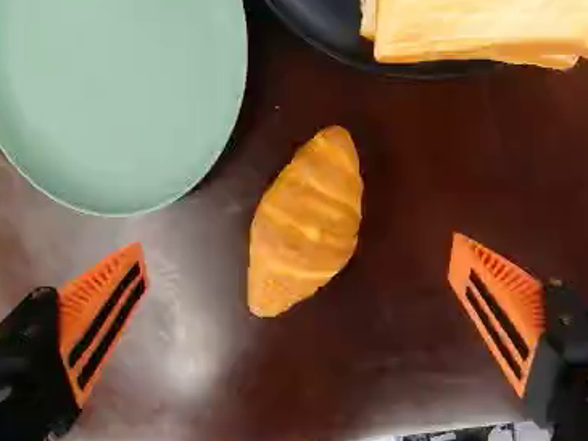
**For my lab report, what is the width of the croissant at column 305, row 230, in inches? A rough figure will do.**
3

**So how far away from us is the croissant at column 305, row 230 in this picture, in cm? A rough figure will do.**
23

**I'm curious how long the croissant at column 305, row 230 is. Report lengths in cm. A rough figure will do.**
10

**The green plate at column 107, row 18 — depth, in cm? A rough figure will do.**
29

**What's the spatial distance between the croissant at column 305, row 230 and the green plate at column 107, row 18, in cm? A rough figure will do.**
22

